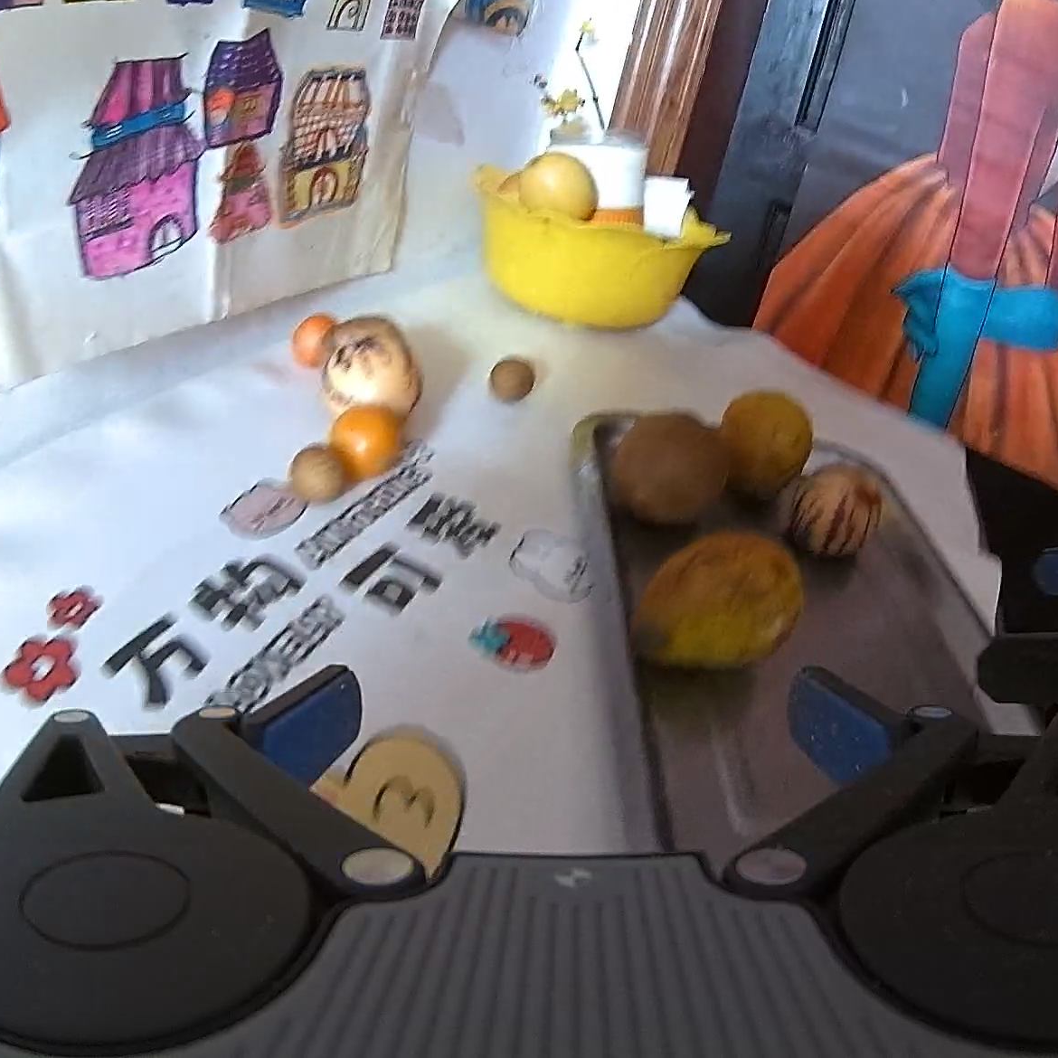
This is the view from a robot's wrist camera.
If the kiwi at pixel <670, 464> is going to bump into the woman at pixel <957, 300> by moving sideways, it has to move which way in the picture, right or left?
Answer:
right
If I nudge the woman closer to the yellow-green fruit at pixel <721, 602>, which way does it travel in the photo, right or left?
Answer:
left
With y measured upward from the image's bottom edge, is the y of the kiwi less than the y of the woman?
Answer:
yes
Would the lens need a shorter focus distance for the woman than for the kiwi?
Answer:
no
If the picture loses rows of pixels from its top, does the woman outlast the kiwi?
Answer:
no
